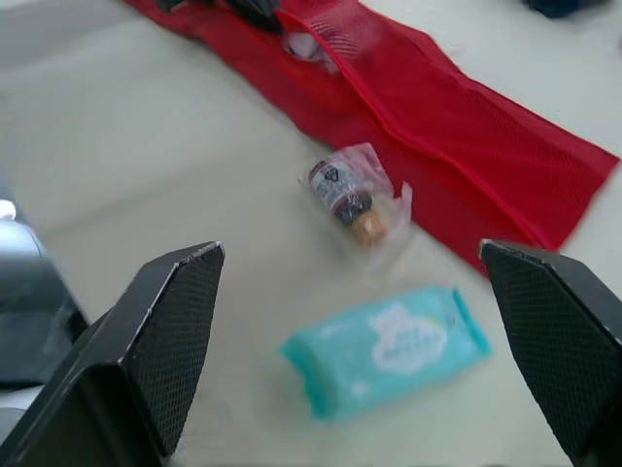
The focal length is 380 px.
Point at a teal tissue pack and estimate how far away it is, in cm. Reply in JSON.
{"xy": [381, 350], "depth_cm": 18.0}
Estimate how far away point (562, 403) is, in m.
0.069
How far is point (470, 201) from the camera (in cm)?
25.9
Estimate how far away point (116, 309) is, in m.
0.064
